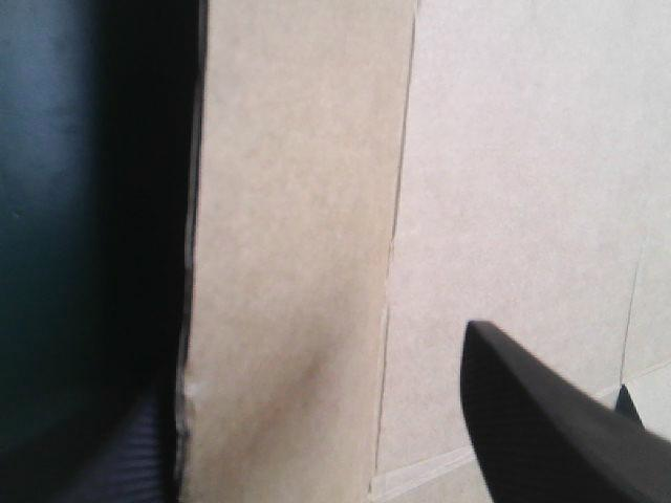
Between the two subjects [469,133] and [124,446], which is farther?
[469,133]

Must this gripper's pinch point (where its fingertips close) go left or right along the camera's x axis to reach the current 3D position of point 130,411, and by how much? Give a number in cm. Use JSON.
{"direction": "left", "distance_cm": 3.3}

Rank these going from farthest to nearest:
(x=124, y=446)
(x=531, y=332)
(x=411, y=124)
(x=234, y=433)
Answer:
(x=531, y=332) → (x=411, y=124) → (x=234, y=433) → (x=124, y=446)

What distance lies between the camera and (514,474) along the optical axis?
0.300 feet

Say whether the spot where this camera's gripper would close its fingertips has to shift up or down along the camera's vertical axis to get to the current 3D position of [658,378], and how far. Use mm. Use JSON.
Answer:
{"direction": "down", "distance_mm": 62}

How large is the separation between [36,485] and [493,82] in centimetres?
17.8

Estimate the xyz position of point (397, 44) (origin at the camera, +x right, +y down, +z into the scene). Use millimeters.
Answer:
(20, -54, 155)

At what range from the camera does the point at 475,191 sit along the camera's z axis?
19.6 centimetres

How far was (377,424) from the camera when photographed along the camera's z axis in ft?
0.627

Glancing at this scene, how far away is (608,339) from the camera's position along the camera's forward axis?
276mm

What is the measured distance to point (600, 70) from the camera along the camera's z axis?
0.223 m

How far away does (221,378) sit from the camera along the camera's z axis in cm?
10.3

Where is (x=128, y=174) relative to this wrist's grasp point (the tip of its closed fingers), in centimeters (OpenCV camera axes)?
(-4.9, -4.3, 0.1)

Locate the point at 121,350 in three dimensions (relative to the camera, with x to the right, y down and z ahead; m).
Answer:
(-0.051, 0.031, 0.128)

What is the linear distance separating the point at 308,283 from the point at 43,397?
66 mm

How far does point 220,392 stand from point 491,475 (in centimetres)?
5.5

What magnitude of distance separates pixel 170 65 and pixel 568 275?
0.201 meters

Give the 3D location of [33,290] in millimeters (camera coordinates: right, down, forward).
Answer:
(-65, 14, 114)

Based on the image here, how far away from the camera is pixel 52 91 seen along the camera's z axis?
0.368 ft

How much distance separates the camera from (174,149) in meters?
0.126

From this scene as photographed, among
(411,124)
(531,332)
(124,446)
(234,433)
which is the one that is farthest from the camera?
(531,332)

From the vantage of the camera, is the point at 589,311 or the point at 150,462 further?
the point at 589,311

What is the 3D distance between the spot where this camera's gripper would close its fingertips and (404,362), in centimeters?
8.0

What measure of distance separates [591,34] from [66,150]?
20.2cm

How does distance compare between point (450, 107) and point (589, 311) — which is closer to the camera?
point (450, 107)

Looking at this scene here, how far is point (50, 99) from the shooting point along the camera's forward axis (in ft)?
0.369

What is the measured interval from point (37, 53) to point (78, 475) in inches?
3.37
